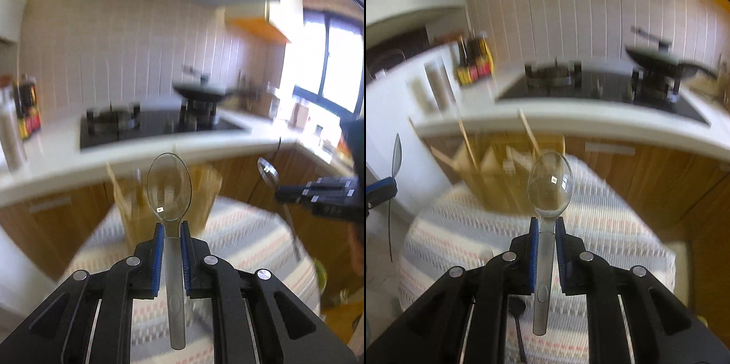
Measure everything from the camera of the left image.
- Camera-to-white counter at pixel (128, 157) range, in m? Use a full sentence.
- As far as I can tell, the white counter at pixel (128, 157) is 0.420 m from the camera.
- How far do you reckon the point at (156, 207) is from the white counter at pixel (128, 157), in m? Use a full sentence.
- The segment joining the point at (156, 207) and the white counter at pixel (128, 157) has a length of 0.319 m.
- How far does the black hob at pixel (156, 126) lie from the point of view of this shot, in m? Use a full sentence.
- The scene depth at the black hob at pixel (156, 126) is 0.625 m.
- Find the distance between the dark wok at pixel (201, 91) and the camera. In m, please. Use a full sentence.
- The range from the camera to the dark wok at pixel (201, 91) is 0.661 m.
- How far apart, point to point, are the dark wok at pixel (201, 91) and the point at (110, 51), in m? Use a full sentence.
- A straight line from the dark wok at pixel (201, 91) to the point at (110, 51) would be 0.528 m long.
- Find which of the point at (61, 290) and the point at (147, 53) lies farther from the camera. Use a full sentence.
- Given the point at (61, 290) and the point at (147, 53), the farther one from the lens is the point at (147, 53).
